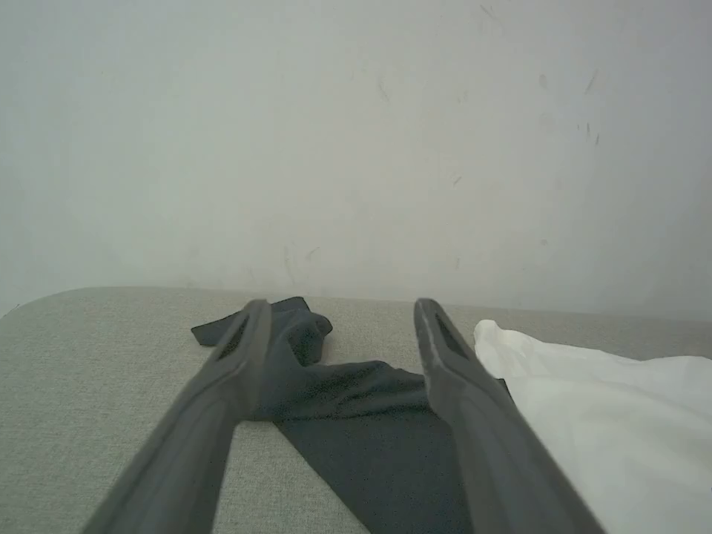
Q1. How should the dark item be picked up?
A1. Pinch a raised fold gently between the fingers and lift slowly.

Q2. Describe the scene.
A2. Two gripper fingers reach over a grey, textured surface where a crumpled dark fabric item lies. A white fabric item sits on the right. Behind them is a plain pale wall with a few scuff marks.

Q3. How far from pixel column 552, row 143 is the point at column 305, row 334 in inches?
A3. roughly 17.1 in

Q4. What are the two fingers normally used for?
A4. Gripping and holding objects.

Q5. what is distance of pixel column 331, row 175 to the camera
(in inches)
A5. roughly 20.0 in

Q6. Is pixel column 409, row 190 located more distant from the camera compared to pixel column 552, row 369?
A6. yes

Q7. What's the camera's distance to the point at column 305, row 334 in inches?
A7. roughly 11.0 in

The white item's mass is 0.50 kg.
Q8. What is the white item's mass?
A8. 0.50 kg

